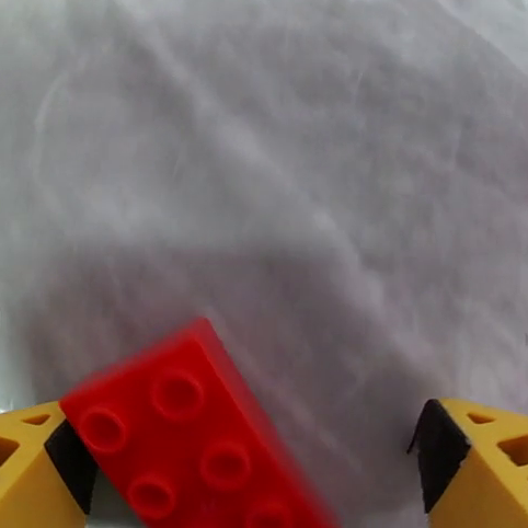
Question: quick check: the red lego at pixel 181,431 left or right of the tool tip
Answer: Left.

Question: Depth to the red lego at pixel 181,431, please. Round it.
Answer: Around 3 inches.

